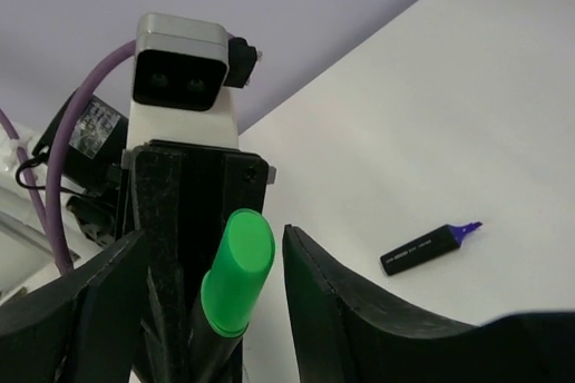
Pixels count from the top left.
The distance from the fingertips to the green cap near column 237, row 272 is 2.5 cm.
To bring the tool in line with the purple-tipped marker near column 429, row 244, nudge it right.
